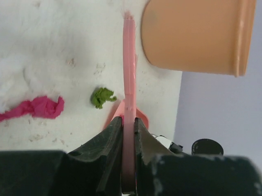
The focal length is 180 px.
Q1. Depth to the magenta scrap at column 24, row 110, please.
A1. 24.4 centimeters

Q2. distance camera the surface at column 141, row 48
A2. 47.5 centimeters

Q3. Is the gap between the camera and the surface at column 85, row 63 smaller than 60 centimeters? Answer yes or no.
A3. yes

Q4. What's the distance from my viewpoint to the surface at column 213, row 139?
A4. 75.3 centimeters

